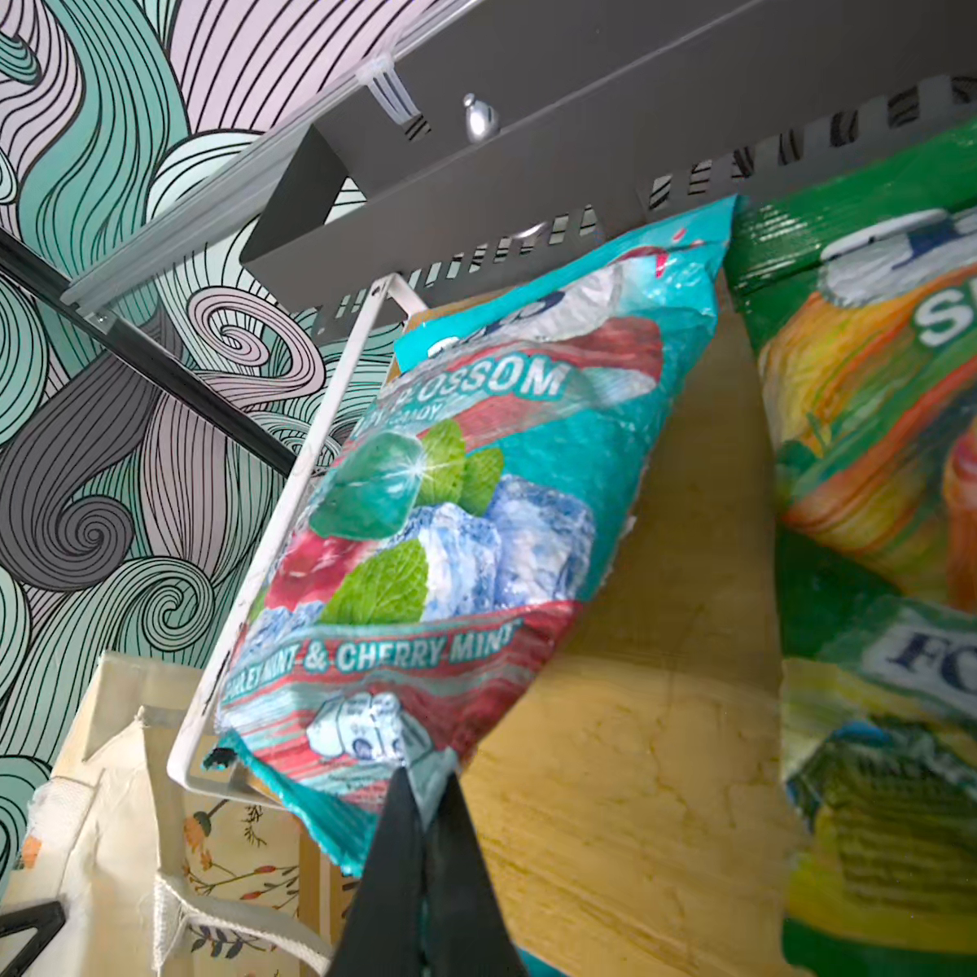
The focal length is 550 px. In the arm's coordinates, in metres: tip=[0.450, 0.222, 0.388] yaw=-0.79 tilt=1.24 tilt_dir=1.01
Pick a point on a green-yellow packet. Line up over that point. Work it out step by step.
Green-yellow packet: at (971, 440)
Spot straight below the gripper: (413, 794)
Error right in the image: about 0.095 m
Error up in the image: about 0.034 m
Image right, in the arm's axes = (cos(yaw), sin(yaw)) = (cos(-0.79), sin(-0.79)) = (0.704, -0.710)
Image up, in the arm's axes = (-sin(yaw), cos(yaw)) = (0.710, 0.704)
Move = error right * image right + error up * image up = 0.095 * (0.704, -0.710) + 0.034 * (0.710, 0.704) = (0.091, -0.044) m
New position = tip + move = (0.450, 0.222) + (0.091, -0.044) = (0.541, 0.178) m
Distance to move = sqrt(0.091^2 + (-0.044)^2) = 0.101 m
Lined up already (within 0.02 m)? 0.101 >= 0.02, so no
